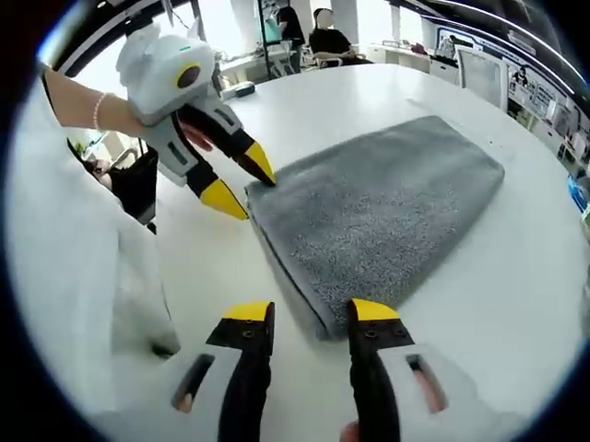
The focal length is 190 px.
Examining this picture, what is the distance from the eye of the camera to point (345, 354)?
0.352 ft

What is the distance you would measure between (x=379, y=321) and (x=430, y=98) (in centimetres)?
57.4

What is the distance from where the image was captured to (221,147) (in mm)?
179

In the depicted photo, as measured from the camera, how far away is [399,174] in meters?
0.186

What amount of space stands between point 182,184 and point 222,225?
0.062 m

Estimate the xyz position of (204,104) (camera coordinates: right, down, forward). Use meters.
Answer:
(-0.098, -0.108, 0.149)

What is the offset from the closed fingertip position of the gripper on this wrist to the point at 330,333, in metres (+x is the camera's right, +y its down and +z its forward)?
(0.005, 0.022, -0.018)

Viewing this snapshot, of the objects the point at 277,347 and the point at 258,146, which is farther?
the point at 258,146

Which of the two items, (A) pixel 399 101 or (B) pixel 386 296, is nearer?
(B) pixel 386 296

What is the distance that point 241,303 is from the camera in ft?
0.451

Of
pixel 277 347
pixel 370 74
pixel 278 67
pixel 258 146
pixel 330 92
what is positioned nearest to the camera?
pixel 277 347

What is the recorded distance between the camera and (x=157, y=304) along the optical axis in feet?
0.448

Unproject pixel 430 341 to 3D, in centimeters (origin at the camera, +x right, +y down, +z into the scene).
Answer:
(9.4, 9.4, 9.9)

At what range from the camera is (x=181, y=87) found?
100 mm

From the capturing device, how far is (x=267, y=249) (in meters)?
0.166

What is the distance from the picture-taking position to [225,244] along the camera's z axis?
0.570 ft

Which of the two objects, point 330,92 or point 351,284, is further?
point 330,92

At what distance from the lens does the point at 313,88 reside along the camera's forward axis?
442 millimetres

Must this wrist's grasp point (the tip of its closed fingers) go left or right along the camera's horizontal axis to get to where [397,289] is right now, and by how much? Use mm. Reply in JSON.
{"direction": "right", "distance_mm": 55}

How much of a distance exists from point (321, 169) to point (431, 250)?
13.4 centimetres

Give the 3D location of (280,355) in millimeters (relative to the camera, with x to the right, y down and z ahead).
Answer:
(-17, 99, 111)

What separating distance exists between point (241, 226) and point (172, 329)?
124 millimetres

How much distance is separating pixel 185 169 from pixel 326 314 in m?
0.157

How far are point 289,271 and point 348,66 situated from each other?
2.956 ft

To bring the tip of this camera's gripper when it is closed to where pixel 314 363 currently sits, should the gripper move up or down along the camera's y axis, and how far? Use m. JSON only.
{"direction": "down", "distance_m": 0.046}

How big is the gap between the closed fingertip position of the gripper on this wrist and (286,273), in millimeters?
35

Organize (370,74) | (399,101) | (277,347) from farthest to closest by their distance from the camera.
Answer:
(370,74) > (399,101) > (277,347)
